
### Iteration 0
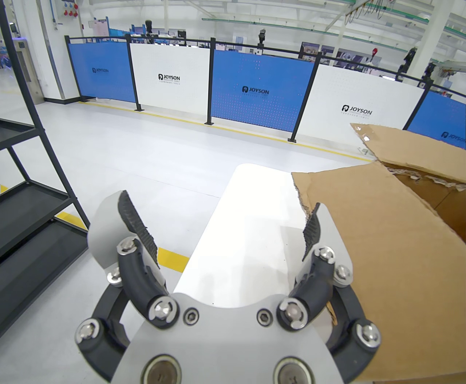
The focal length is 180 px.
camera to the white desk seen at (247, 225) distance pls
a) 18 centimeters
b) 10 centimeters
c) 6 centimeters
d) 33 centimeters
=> d
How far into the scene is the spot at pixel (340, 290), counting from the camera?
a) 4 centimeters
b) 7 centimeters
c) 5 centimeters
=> b

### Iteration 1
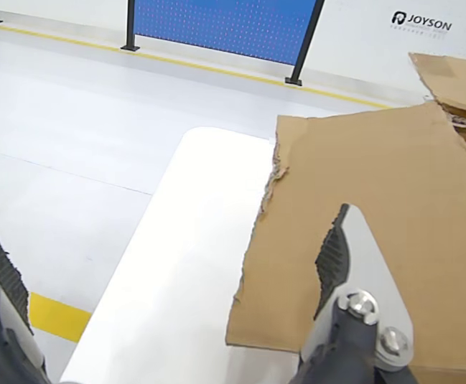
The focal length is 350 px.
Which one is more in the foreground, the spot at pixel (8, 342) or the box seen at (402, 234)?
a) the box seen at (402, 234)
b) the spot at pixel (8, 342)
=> b
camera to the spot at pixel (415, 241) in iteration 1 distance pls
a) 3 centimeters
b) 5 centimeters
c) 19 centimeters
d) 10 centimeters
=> c

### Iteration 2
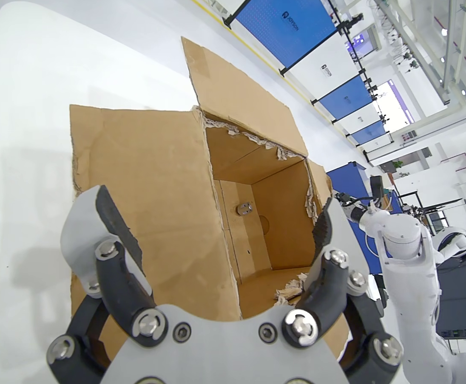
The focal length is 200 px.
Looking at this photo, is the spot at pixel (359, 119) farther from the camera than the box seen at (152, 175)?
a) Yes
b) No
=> a
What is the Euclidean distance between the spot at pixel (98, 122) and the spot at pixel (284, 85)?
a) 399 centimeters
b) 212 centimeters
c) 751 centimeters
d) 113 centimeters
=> a
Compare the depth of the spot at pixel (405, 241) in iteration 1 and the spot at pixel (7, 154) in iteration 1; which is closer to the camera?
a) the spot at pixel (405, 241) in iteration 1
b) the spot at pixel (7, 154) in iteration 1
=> a

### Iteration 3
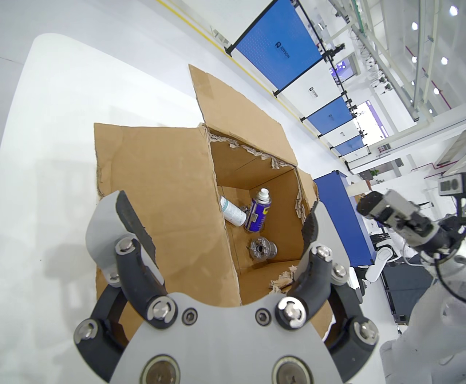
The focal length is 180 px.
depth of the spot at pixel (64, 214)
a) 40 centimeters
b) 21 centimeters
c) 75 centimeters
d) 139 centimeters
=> b
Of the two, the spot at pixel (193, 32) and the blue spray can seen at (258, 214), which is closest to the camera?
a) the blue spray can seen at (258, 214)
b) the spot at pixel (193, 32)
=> a
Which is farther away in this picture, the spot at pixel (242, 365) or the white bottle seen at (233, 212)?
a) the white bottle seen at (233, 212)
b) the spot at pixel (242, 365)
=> a
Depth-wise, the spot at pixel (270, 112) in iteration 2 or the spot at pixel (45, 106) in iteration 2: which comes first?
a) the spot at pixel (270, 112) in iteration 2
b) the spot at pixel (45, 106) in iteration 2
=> b
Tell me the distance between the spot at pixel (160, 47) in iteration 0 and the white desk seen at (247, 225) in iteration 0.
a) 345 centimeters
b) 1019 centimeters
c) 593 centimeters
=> a

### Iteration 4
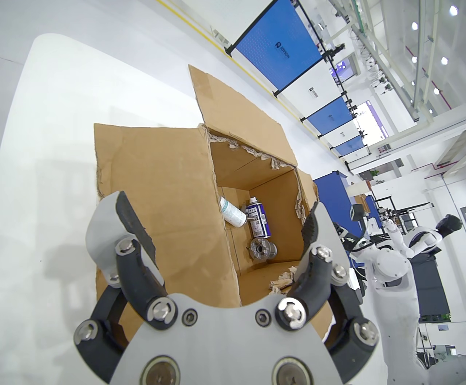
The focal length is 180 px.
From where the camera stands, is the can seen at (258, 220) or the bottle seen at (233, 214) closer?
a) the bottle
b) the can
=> a

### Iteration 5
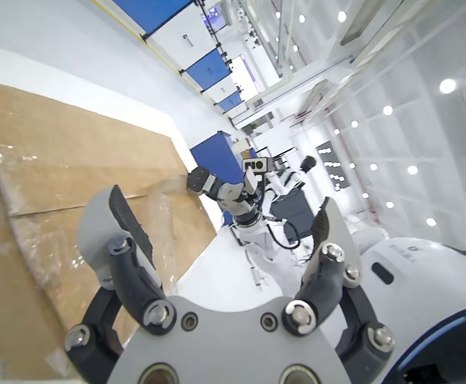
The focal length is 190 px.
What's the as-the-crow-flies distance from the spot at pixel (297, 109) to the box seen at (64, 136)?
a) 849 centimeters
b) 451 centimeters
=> a
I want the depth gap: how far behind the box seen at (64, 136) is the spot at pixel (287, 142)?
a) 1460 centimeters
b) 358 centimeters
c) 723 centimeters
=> c
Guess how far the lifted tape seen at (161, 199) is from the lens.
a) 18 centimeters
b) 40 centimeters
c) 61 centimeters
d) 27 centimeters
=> d
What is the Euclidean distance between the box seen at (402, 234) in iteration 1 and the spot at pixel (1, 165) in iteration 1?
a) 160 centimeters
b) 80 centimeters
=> a
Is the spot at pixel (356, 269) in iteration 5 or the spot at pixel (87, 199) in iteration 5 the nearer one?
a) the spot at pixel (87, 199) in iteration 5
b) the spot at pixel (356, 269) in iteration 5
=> b
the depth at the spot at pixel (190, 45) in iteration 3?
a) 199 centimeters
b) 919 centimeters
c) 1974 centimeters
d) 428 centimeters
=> a
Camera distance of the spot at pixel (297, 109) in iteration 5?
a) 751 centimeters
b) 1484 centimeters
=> a
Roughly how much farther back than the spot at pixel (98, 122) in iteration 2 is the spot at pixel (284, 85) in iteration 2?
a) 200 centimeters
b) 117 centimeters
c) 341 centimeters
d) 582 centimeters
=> c
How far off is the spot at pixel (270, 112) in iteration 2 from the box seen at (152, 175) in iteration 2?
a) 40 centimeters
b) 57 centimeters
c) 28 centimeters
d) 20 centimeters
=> c
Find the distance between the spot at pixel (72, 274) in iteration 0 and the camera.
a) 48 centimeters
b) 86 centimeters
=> b
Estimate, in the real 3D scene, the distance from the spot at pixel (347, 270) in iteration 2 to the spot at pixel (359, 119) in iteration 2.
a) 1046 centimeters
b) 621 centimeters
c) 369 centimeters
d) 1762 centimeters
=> b
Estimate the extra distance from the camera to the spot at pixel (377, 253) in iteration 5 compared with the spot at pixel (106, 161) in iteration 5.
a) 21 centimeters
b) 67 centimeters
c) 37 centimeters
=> a
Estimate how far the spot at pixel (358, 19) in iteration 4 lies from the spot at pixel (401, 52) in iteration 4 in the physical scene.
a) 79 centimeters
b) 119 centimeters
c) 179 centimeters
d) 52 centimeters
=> c
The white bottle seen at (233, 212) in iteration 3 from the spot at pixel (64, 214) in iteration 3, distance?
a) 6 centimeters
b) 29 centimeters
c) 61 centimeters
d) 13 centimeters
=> b
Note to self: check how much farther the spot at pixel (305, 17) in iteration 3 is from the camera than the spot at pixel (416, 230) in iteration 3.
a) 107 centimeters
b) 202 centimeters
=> b
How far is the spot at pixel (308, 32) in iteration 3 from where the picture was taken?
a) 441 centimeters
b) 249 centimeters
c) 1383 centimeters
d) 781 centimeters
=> b
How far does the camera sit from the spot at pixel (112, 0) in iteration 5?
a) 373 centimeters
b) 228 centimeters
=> b
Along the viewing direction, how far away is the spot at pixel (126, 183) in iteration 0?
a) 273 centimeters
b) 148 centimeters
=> b
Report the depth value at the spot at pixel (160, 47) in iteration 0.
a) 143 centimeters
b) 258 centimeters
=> b
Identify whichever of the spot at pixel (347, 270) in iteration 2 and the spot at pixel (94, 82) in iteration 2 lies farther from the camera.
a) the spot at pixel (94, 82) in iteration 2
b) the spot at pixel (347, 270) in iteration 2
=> a
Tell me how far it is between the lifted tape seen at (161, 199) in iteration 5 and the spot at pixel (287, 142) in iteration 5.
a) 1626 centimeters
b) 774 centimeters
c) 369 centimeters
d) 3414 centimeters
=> b
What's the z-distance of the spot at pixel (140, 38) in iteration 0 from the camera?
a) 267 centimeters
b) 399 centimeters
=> a
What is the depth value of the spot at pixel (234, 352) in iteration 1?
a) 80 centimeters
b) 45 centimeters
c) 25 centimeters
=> c
